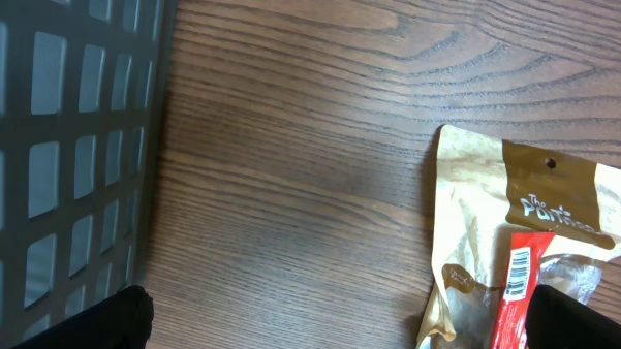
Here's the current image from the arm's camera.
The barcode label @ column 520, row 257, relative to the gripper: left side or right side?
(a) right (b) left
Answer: a
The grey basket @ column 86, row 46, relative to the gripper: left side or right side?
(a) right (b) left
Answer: b
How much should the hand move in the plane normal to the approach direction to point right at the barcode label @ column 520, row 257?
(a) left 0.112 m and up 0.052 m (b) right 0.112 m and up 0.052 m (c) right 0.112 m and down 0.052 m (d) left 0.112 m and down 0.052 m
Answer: c
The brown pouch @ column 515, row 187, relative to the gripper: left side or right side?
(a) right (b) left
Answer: a
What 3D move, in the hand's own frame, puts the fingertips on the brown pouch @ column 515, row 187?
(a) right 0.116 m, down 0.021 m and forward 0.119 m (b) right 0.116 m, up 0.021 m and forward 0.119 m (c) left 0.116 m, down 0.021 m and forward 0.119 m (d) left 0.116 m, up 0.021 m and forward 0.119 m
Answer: a
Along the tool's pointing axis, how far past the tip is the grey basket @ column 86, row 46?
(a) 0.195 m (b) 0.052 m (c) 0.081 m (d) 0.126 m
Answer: c
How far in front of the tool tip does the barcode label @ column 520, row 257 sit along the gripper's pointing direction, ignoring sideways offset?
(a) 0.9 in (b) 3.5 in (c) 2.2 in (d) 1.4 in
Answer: b
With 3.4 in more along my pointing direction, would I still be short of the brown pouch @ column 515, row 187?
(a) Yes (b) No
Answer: a
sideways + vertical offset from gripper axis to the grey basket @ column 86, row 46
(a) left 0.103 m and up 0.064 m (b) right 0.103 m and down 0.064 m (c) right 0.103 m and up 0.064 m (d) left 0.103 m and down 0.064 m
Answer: a
